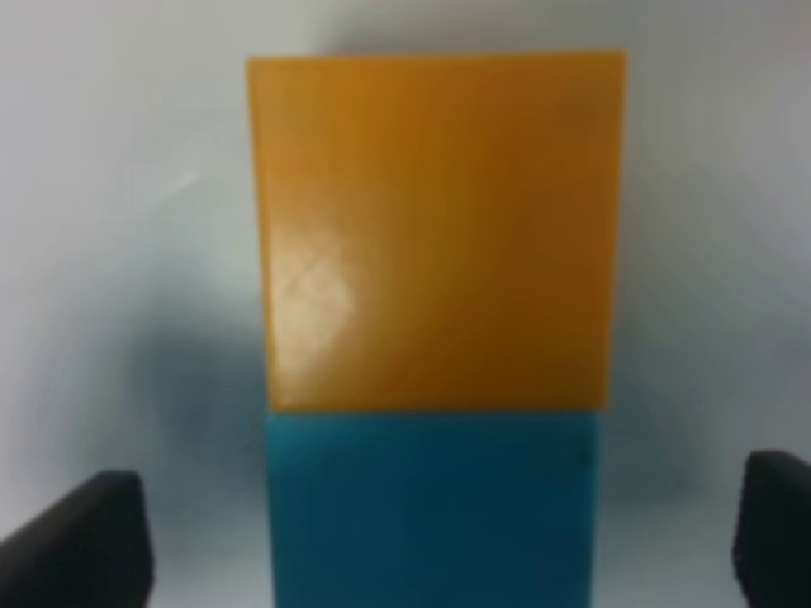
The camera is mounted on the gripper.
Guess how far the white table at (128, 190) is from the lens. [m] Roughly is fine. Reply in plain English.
Maybe 0.13m.

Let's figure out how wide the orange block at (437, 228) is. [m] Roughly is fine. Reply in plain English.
About 0.04m across.

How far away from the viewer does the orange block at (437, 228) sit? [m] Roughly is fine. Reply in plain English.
Approximately 0.09m.

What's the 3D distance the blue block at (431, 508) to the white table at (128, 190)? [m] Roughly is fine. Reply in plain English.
0.07m

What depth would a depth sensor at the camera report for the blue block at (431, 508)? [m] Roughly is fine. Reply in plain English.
The blue block at (431, 508) sits about 0.10m away.

